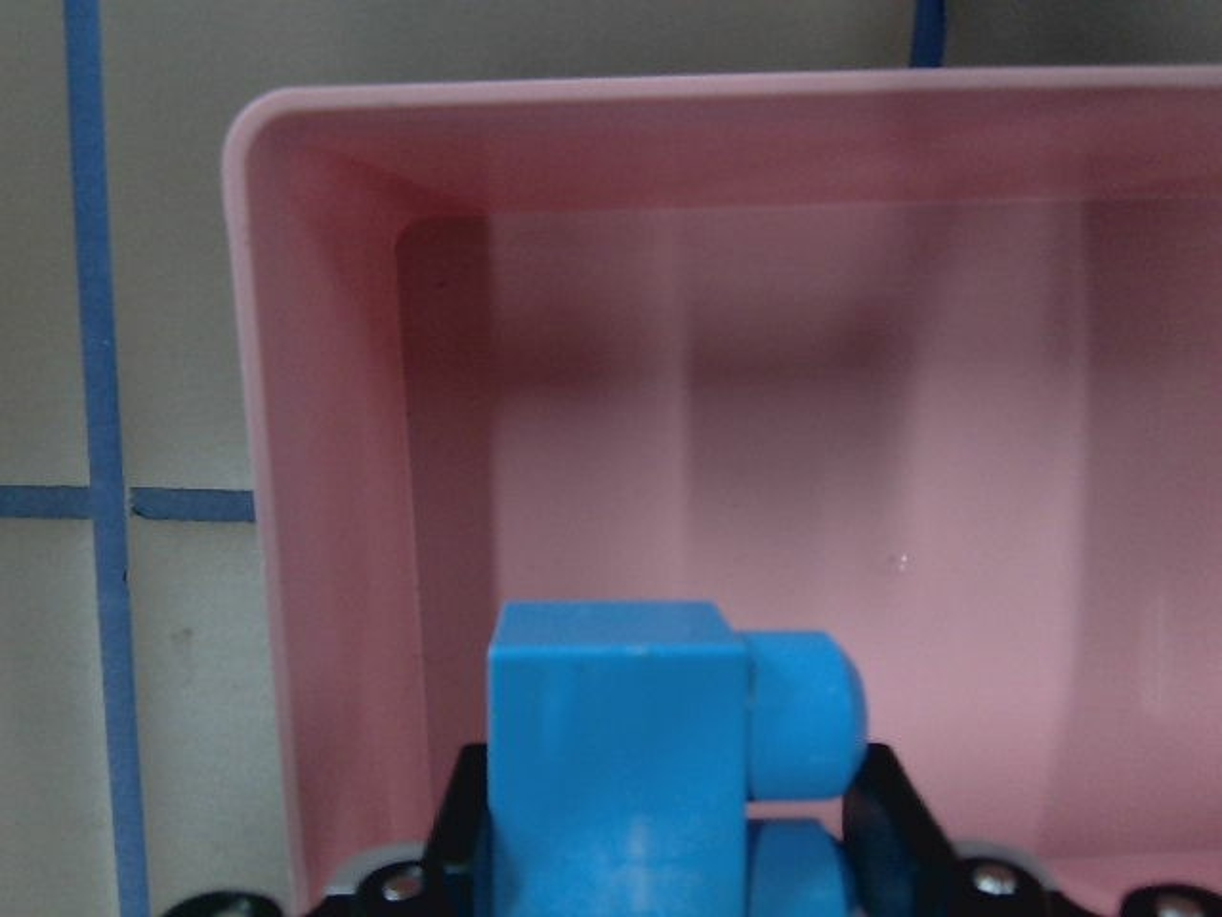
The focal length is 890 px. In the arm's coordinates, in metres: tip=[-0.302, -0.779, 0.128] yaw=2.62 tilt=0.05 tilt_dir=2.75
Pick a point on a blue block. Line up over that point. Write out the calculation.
Blue block: at (617, 702)
Spot straight below the gripper: (684, 779)
Error right in the image ~ -0.013 m
Error up in the image ~ 0.027 m
Image right, in the arm's axes = (cos(yaw), sin(yaw)) = (cos(2.62), sin(2.62)) = (-0.867, 0.498)
Image up, in the arm's axes = (-sin(yaw), cos(yaw)) = (-0.498, -0.867)
Move = error right * image right + error up * image up = -0.013 * (-0.867, 0.498) + 0.027 * (-0.498, -0.867) = (-0.002, -0.030) m
Target = tip + move = (-0.302, -0.779) + (-0.002, -0.030) = (-0.304, -0.809) m
Length of the move = sqrt((-0.002)**2 + (-0.030)**2) = 0.030 m
Lined up before moving (within 0.02 m)? 0.030 >= 0.02, so no
